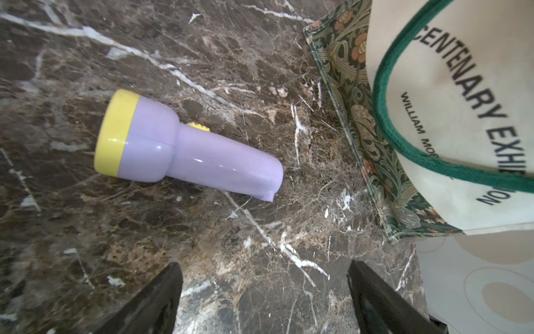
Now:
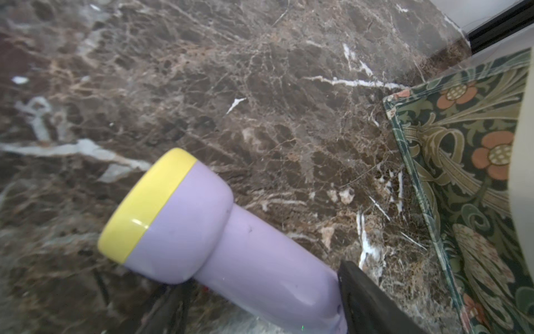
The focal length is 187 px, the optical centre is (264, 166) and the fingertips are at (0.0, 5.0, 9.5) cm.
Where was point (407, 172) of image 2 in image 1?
[323, 82]
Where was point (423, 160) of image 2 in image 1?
[332, 72]
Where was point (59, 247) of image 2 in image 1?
[91, 96]
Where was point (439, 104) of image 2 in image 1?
[335, 27]
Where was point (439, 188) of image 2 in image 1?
[342, 89]
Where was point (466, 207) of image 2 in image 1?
[353, 91]
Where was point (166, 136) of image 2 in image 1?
[147, 33]
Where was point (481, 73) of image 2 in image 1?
[353, 0]
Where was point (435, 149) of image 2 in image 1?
[336, 59]
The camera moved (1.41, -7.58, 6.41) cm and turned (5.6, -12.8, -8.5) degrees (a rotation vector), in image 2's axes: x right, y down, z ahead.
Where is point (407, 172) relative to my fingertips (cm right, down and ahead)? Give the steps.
In image 1: (323, 82)
Lens distortion: small, but non-square pixels can throw off triangulation
Depth ~ 19.2 cm
Right of the camera = (x - centre x) * depth / focal length = (407 - 264) * 19.2 / 187 = 14.7 cm
Down from the camera = (y - centre y) * depth / focal length = (172 - 166) * 19.2 / 187 = 0.6 cm
Offset = (right, down, depth) - fingertips = (14.7, 0.6, 19.2) - (0.0, 5.0, 9.5) = (14.7, -4.4, 9.7) cm
Between the fingers? no
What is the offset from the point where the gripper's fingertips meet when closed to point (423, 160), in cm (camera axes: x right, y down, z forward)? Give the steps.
In image 1: (332, 72)
Lens distortion: small, but non-square pixels can throw off triangulation
Depth ~ 18.3 cm
Right of the camera = (x - centre x) * depth / focal length = (423 - 264) * 18.3 / 187 = 15.6 cm
Down from the camera = (y - centre y) * depth / focal length = (160 - 166) * 18.3 / 187 = -0.6 cm
Offset = (right, down, depth) - fingertips = (15.6, -0.6, 18.3) - (0.0, 5.0, 9.5) = (15.6, -5.6, 8.8) cm
Between the fingers? no
